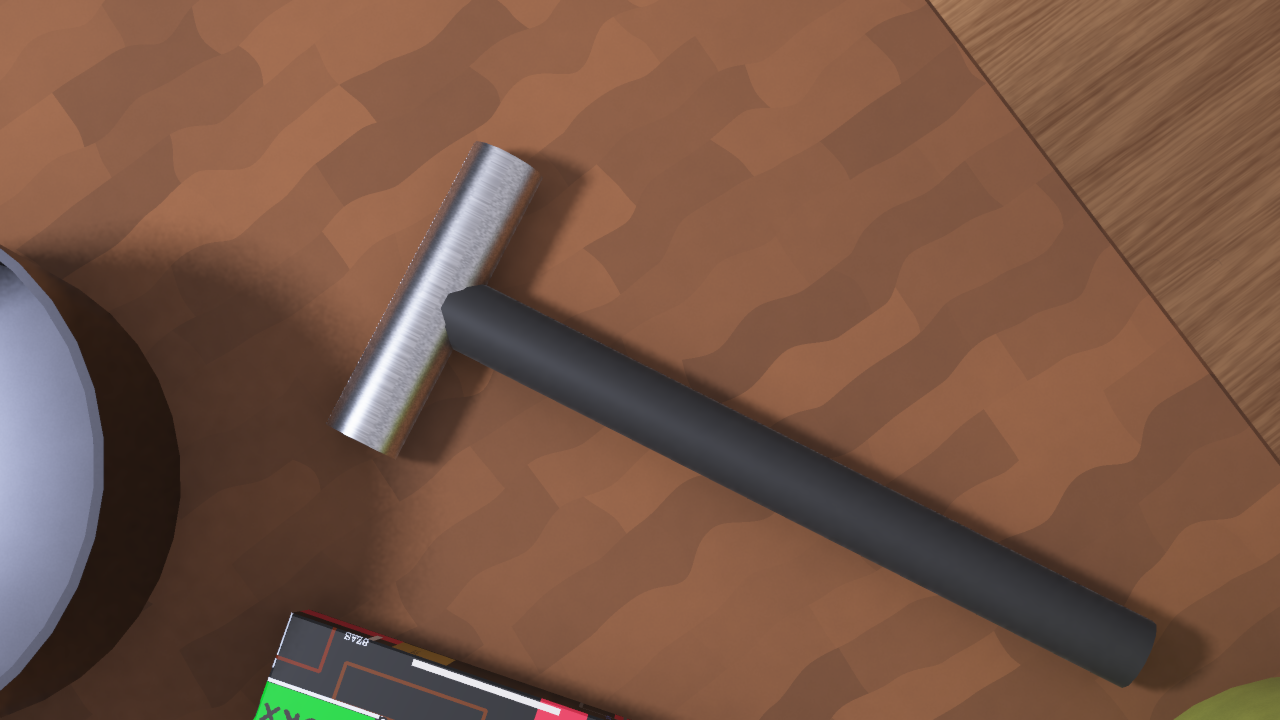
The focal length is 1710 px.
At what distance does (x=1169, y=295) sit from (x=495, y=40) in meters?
1.016

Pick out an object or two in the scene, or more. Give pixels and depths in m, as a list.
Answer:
- hammer (691, 429): 0.574 m

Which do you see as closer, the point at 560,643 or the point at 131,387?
the point at 131,387

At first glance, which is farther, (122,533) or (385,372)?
(385,372)

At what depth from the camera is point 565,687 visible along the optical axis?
58.9cm

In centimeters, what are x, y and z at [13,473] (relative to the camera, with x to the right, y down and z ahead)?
(-21.7, 3.9, 59.3)

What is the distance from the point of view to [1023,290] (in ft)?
1.985

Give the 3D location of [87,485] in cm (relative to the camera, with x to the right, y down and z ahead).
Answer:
(-19.1, 4.3, 59.2)

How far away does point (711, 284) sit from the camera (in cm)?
60.5

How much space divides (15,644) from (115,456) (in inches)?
4.46

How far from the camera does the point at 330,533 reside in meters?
0.595

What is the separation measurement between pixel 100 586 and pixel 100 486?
3.9 cm

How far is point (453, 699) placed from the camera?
1.826 ft

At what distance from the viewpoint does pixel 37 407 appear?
23.43 inches

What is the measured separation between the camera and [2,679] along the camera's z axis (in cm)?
49.5

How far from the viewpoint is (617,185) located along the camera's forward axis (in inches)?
23.96

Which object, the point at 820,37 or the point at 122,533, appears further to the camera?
the point at 820,37

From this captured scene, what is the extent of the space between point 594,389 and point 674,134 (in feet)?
0.331
